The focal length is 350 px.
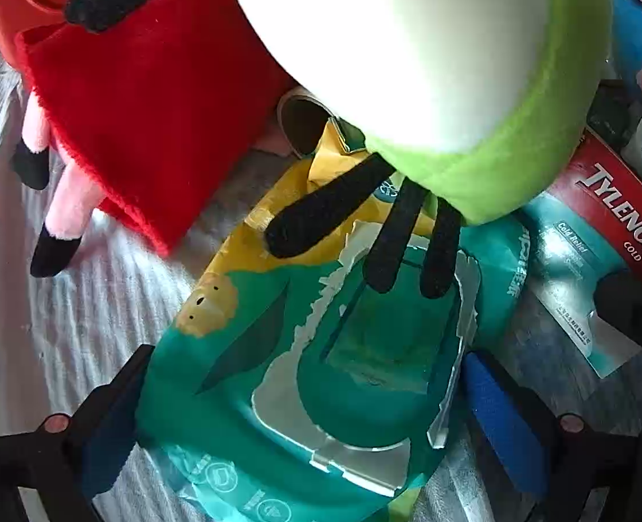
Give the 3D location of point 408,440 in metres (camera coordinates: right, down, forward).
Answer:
(0.025, 0.050, 0.087)

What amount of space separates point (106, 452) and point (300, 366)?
2.36 inches

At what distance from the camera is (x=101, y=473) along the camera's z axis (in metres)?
0.062

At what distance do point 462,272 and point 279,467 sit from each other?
0.087 m

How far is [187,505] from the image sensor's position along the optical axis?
0.326 feet

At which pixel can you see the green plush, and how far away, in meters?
[426,20], 0.042 meters

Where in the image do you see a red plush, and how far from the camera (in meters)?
(151, 106), 0.095 meters

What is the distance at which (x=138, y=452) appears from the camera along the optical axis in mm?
106

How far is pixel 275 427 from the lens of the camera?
0.284ft

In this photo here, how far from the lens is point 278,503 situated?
0.244ft

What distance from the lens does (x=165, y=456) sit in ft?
0.261

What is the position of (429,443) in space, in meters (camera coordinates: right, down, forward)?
(0.031, 0.052, 0.088)

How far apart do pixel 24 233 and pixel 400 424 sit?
20.4cm

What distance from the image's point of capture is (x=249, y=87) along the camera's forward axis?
4.83 inches

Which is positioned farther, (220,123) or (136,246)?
(136,246)

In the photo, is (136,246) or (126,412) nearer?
(126,412)

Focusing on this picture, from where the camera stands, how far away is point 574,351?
135 millimetres

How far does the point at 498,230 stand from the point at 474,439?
3.18 inches
